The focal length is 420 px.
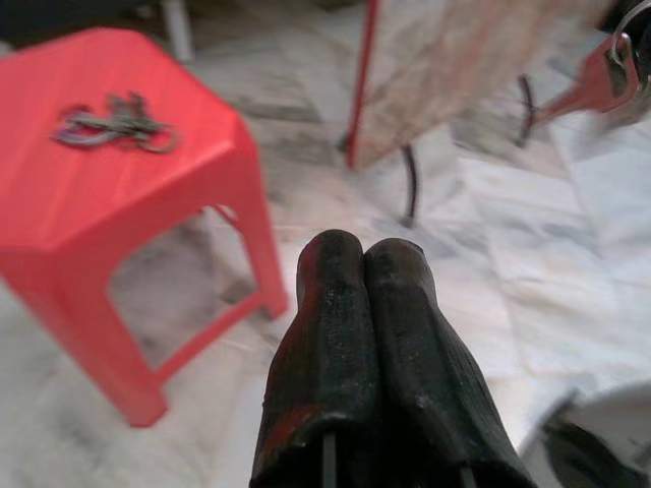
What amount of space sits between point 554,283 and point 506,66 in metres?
0.471

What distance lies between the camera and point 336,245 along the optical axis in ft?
0.290

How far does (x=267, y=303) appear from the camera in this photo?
2.393 feet

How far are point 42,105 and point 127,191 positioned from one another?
6.80 inches

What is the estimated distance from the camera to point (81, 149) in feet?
1.399

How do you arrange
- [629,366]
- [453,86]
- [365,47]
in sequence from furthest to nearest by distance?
[629,366] → [453,86] → [365,47]

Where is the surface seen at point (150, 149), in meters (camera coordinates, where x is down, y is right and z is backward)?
(-0.095, -0.188, -0.430)

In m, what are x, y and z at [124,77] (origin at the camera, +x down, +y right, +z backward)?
(-0.199, -0.251, -0.501)

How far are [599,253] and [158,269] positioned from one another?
0.993 meters

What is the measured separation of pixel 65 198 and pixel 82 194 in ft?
0.051

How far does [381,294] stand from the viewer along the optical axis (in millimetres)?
72

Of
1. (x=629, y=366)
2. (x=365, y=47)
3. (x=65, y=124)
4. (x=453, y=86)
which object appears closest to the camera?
(x=65, y=124)

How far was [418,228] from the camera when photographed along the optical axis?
3.149 ft

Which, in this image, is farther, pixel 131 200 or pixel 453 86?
pixel 453 86

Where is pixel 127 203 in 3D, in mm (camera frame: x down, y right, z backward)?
(-36, -193, -393)

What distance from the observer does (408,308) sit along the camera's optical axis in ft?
0.217

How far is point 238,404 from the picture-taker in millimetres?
724

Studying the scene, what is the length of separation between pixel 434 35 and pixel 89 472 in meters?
0.837

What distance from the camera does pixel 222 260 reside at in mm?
876

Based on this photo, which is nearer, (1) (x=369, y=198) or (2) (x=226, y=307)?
(2) (x=226, y=307)

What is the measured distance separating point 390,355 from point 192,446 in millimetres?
731

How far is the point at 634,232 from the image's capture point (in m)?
1.014

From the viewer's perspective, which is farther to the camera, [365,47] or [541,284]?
[541,284]
